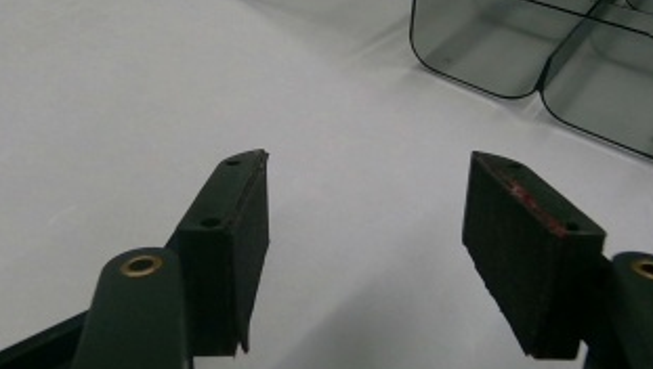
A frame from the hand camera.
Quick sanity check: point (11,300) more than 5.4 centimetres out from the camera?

Yep.

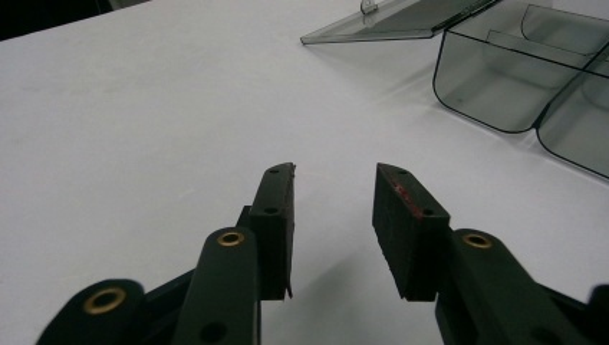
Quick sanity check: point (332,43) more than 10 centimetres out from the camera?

Yep.

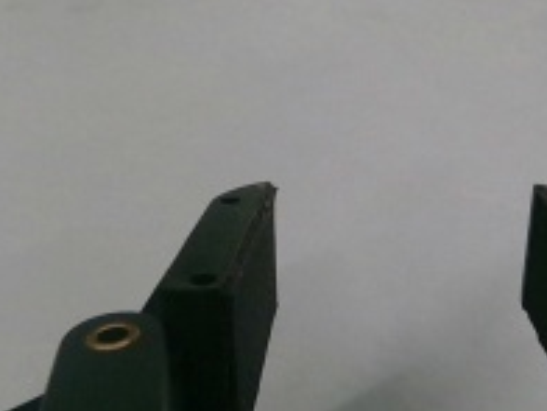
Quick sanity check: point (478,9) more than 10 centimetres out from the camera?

Yep.

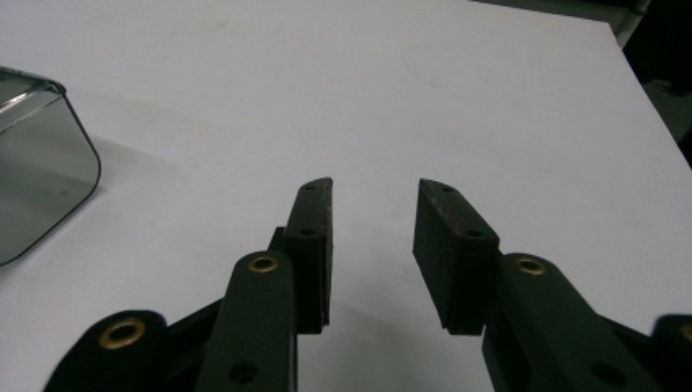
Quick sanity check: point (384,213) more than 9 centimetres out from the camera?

Yep.

